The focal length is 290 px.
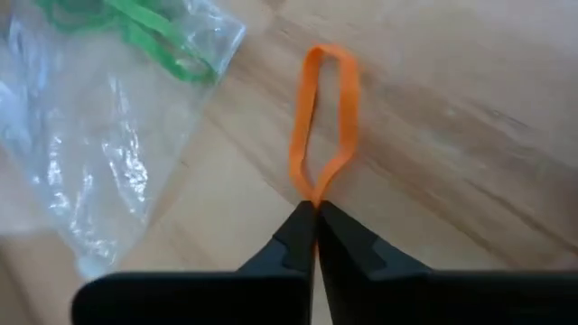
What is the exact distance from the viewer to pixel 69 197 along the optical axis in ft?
0.501

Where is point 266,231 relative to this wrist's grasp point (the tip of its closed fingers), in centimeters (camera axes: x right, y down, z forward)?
(-1.9, 0.6, 0.1)

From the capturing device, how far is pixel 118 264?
14.1 cm

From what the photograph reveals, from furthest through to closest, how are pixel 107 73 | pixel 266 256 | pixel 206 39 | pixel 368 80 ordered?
pixel 107 73 → pixel 206 39 → pixel 368 80 → pixel 266 256

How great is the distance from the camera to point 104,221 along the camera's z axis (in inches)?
5.65

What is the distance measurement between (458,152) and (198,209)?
0.322 feet

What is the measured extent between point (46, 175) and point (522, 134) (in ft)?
0.706

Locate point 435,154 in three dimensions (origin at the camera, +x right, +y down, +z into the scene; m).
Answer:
(0.044, -0.003, 0.088)

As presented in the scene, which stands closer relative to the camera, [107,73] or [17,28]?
[107,73]

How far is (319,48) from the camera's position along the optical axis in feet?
0.335

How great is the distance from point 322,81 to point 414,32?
0.032 meters

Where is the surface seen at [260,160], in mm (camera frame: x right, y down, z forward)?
(-12, -2, 111)

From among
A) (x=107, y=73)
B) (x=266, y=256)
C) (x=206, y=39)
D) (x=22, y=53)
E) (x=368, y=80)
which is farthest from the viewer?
(x=22, y=53)

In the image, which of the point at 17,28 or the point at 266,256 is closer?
the point at 266,256

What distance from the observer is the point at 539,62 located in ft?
0.258

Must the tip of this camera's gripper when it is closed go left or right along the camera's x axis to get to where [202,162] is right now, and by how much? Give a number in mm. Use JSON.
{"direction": "left", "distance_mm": 47}

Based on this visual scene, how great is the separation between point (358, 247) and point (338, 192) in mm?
33

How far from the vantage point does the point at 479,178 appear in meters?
0.084

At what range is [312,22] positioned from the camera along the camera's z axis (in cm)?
10.3

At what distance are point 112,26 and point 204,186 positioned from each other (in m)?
0.092

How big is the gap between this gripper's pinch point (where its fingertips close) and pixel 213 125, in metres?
0.055

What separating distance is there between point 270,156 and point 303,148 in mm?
13

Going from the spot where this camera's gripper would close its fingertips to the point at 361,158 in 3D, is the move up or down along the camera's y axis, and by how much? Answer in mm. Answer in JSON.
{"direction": "up", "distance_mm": 21}

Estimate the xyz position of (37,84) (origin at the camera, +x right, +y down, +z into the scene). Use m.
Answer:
(-0.143, -0.045, 0.163)

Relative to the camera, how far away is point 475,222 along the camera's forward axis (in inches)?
3.33

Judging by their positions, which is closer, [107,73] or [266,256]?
[266,256]

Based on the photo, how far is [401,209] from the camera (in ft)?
0.303
